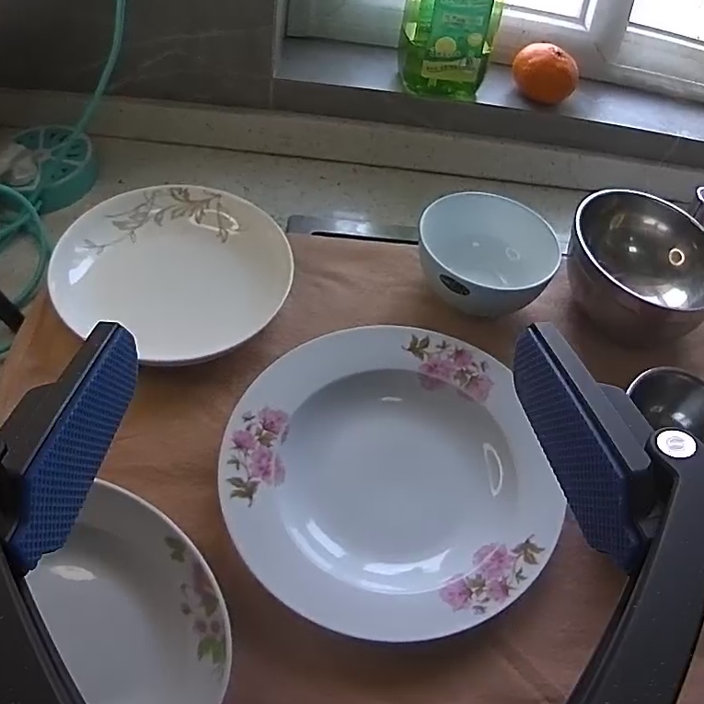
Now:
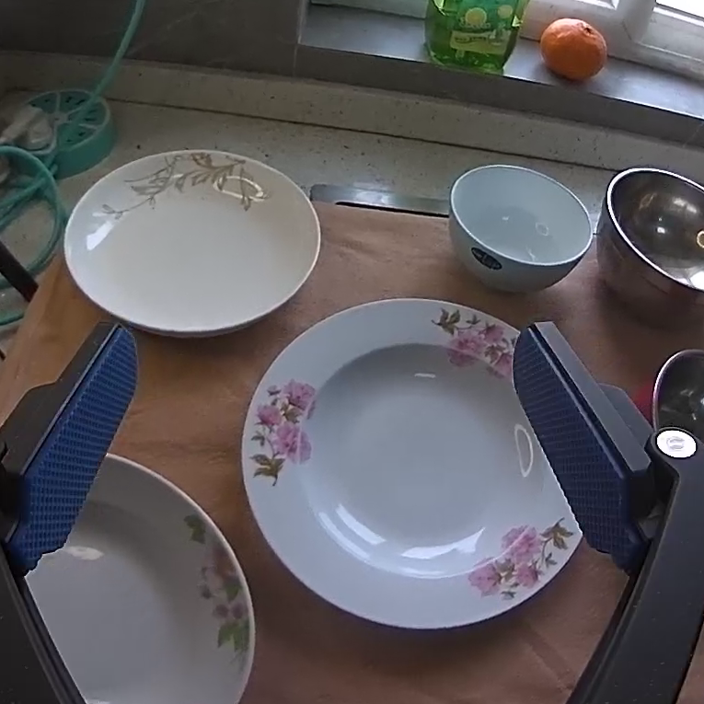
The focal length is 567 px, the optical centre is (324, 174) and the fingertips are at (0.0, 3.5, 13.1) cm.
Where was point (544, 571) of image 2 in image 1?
[514, 586]
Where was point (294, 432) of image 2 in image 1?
[269, 455]
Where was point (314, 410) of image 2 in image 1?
[287, 435]
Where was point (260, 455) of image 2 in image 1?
[236, 478]
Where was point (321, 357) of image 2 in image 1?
[294, 383]
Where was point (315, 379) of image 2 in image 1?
[288, 405]
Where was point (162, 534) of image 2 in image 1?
[144, 553]
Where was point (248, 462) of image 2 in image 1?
[224, 485]
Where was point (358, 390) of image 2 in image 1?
[330, 415]
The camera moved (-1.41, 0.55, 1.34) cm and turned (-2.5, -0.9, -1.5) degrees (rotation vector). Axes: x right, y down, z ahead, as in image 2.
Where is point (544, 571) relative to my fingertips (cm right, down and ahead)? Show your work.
In image 1: (514, 586)
Lens distortion: too large to triangulate
Depth ≈ 22.3 cm
Right of the camera ≈ 11.3 cm
Down from the camera ≈ 20.5 cm
Offset = (right, down, depth) - fingertips = (11.3, 20.5, 22.3) - (0.0, 3.5, 13.1) = (11.3, 17.0, 9.2) cm
Would closing now pinch that exact spot? no
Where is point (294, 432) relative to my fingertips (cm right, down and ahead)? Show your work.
In image 1: (269, 455)
Lens distortion: too large to triangulate
Depth ≈ 28.2 cm
Right of the camera ≈ -1.6 cm
Down from the camera ≈ 13.8 cm
Offset = (right, down, depth) - fingertips = (-1.6, 13.8, 28.2) - (0.0, 3.5, 13.1) = (-1.6, 10.3, 15.1) cm
Would closing now pinch that exact spot? no
